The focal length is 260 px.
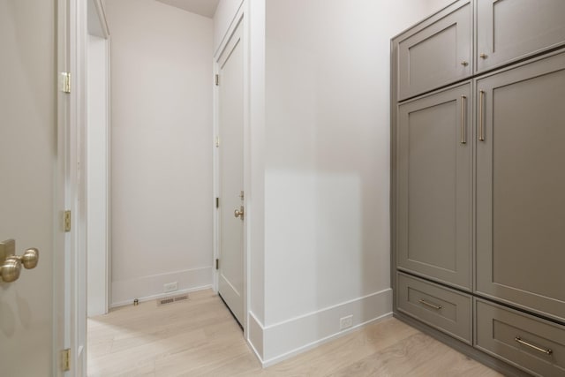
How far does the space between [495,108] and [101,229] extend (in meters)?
2.91

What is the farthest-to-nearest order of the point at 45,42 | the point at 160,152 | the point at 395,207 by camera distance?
the point at 160,152 > the point at 395,207 > the point at 45,42

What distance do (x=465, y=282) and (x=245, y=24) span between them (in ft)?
7.29

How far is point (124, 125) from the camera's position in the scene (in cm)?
229

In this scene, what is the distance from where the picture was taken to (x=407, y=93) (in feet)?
6.34

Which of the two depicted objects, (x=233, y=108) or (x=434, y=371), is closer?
(x=434, y=371)

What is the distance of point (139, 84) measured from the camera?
234 cm

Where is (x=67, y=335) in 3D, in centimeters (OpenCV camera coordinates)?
(-93, 63, 110)

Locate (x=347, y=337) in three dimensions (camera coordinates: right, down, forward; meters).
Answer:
(0.46, 1.05, 1.80)

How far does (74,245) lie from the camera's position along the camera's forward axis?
117cm

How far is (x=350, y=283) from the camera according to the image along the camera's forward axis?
1.88m

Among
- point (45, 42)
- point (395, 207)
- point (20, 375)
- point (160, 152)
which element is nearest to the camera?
point (20, 375)

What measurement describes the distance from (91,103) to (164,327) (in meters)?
1.86

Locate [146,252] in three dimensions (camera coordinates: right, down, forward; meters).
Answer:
(-1.27, 0.61, 2.40)

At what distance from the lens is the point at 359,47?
189 centimetres

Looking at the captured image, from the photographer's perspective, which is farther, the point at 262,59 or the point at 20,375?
the point at 262,59

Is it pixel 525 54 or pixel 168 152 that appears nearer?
pixel 525 54

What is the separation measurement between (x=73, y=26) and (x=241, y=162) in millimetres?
1159

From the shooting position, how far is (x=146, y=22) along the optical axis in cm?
235

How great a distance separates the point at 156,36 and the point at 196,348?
8.70 ft

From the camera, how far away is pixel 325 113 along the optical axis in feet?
5.72

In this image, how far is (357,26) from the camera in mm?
1876

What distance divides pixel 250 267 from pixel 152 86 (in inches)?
75.2
